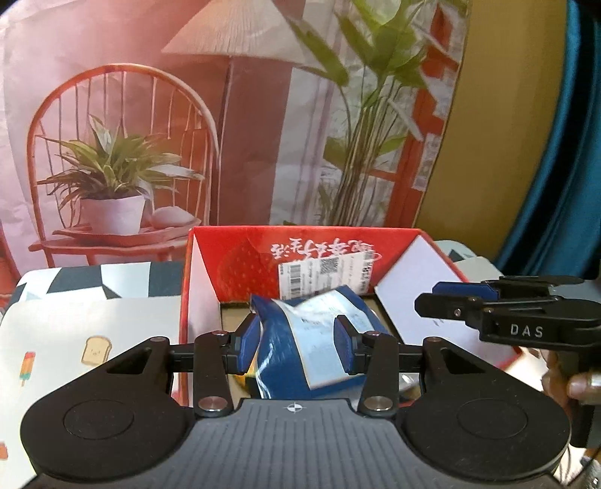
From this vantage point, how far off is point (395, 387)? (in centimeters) 6.4cm
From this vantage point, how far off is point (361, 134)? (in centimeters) 50.3cm
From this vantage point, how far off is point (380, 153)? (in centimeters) 53.7cm
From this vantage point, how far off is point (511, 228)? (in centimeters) 59.0cm
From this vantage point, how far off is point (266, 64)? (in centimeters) 37.6cm
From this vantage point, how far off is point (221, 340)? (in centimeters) 9.6cm
